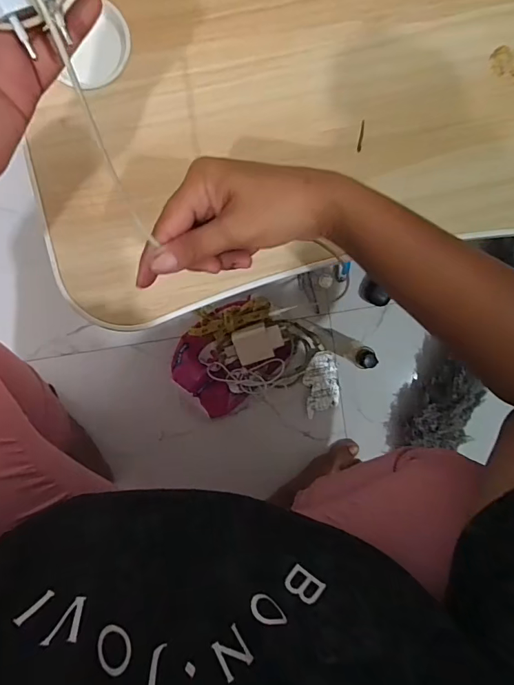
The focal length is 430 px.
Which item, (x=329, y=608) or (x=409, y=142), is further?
(x=409, y=142)

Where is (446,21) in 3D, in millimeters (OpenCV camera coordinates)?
(164, -278, 374)

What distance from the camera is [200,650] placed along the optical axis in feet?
0.780

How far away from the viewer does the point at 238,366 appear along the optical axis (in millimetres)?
641

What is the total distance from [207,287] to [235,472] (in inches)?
14.43

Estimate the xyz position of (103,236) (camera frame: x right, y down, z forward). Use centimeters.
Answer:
(-13.8, -9.5, 38.9)

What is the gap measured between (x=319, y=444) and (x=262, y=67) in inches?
19.68

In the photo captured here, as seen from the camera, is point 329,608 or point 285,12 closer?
point 329,608

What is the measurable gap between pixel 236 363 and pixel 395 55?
413mm

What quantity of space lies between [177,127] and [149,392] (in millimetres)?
393

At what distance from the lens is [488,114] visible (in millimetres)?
384

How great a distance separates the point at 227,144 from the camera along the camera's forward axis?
380 mm

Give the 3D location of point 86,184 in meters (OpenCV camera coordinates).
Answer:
(-0.151, -0.140, 0.383)

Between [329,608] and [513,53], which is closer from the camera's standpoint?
[329,608]

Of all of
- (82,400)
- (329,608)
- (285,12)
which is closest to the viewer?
(329,608)

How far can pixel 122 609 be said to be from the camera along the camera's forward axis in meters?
0.234

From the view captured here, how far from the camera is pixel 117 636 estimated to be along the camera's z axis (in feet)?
0.710

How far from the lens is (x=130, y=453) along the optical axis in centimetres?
66.5

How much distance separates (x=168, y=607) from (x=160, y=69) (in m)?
0.410

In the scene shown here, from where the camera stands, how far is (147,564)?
260mm

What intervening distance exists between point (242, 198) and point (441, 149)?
9.37 inches

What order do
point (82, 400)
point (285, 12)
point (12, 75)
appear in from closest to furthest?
1. point (12, 75)
2. point (285, 12)
3. point (82, 400)

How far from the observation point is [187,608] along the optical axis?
0.822 ft
